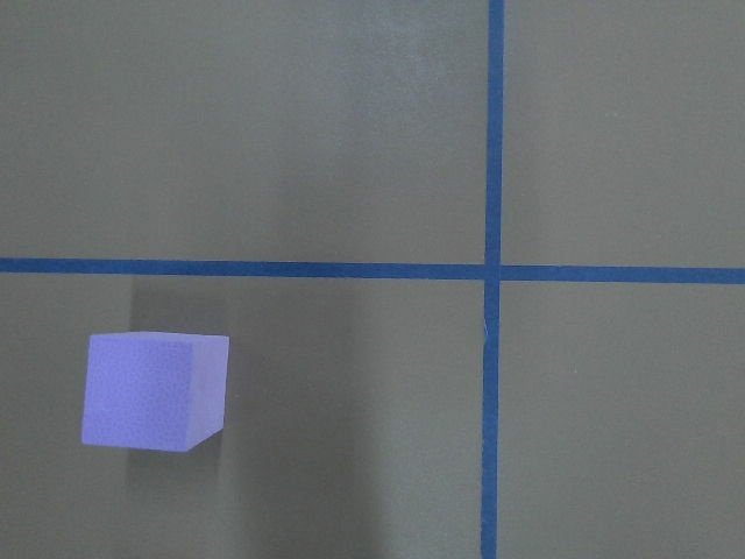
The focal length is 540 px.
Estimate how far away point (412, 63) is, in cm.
35.8
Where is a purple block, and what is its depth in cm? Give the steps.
Pixel: (153, 393)
Opposite edges: (85, 387), (225, 395)
Size in pixels = sqrt((225 - 85)^2 + (395 - 387)^2) = 140 px
Physical size ≈ 8.1 cm
Distance = focal length * physical size / size in pixels = 540 * 8.1 / 140 = 31.2 cm
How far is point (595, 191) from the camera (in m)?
0.35
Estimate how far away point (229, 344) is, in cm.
35.7
